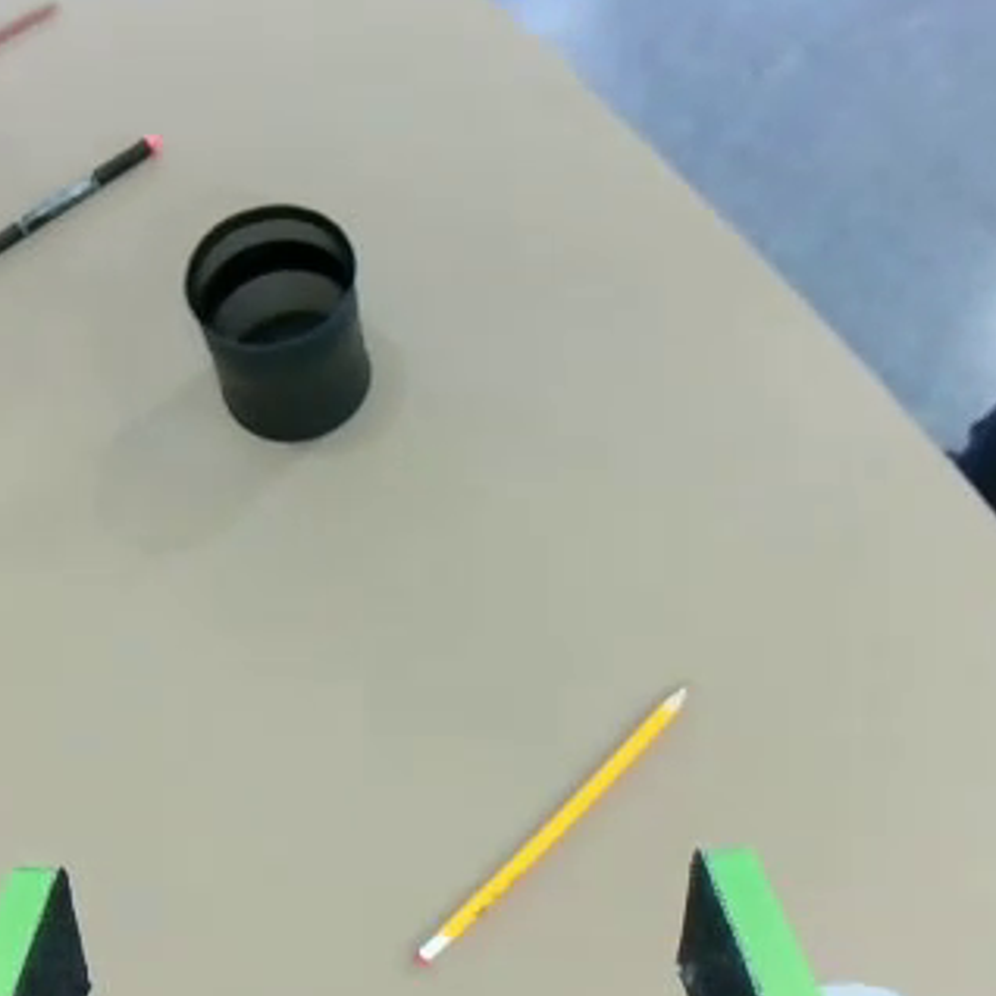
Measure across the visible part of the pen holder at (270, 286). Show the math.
True size: about 12.1 cm
Opposite edges: (261, 207), (291, 440)
Size in pixels = sqrt((291 - 261)^2 + (440 - 207)^2) = 235 px
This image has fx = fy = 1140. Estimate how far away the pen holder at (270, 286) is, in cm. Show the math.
Distance from the camera = focal length * true size / size in pixels = 1140 * 12.1 / 235 = 58.7 cm
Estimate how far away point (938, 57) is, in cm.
186.0
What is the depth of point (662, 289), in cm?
61.6
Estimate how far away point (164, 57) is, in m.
0.710
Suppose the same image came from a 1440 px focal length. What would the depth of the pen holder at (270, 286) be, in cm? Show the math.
Distance from the camera = focal length * true size / size in pixels = 1440 * 12.1 / 235 = 74.1 cm
